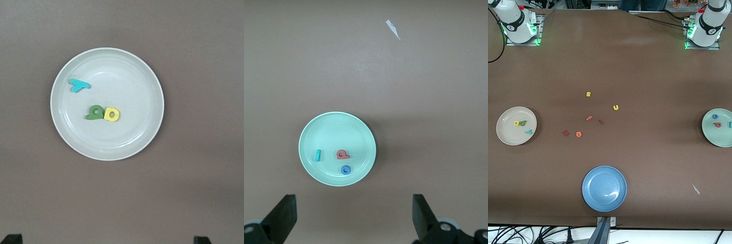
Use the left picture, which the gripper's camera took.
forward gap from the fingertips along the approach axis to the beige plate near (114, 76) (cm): 37.1
